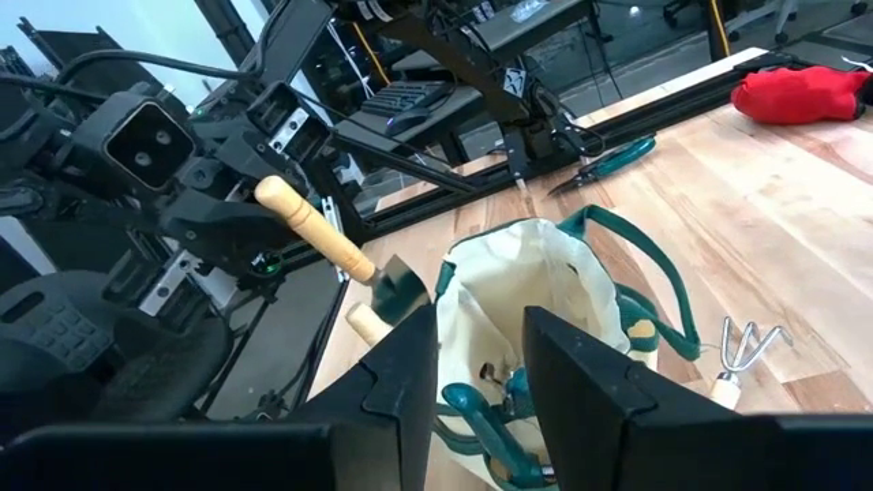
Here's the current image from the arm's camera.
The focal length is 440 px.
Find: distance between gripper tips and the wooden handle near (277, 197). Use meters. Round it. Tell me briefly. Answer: Distance from the claw tips to the wooden handle near (277, 197) is estimated at 0.17 m.
